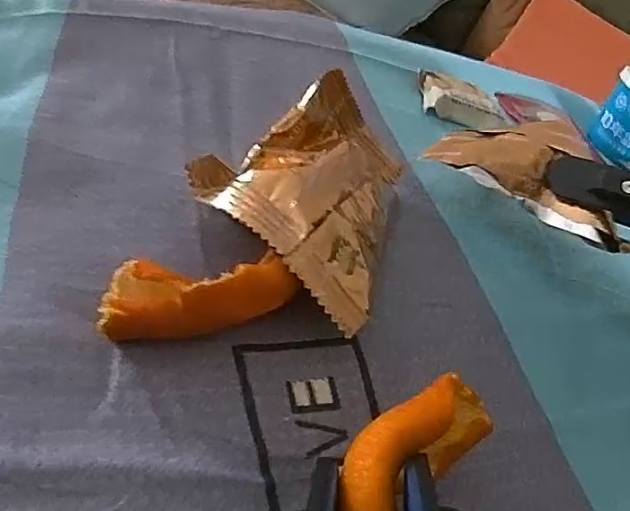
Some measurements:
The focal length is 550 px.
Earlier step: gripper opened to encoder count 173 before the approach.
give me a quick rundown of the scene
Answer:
A grey and teal cloth is spread out with trash on it, including a shiny wrapper and a strip of orange peel. The gripper at the bottom is at another piece of peel. More packaging, a black object and part of a blue container are off to the right, with cushion-like shapes at the top.
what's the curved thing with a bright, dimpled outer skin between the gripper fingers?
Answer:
a piece of orange peel
Give me the direct distance from the surface at column 447, row 348 to the crinkled gold wrapper at column 312, row 194. [centimetres]
Answer:
6.5 cm.
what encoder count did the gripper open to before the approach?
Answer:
The gripper opened to encoder count 173.
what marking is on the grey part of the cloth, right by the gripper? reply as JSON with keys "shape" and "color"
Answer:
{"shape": "rectangular outline with smaller marks inside", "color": "black"}
If I'm looking through this camera, how far away is the crinkled gold wrapper at column 312, row 194? [centimetres]
Answer:
16.9 cm.
Say whether the surface at column 384, row 99 is located less than 10 cm from the camera that shot this. Yes or no?
Answer:
No.
